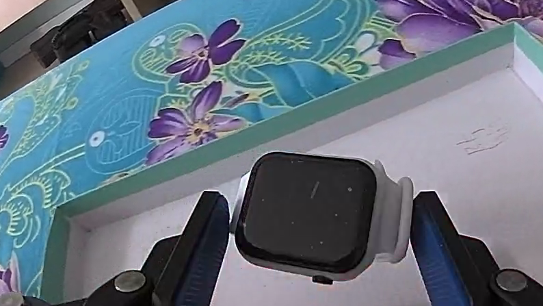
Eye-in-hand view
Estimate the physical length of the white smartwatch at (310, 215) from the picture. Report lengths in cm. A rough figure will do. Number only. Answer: 5
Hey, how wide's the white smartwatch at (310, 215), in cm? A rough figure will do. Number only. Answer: 3
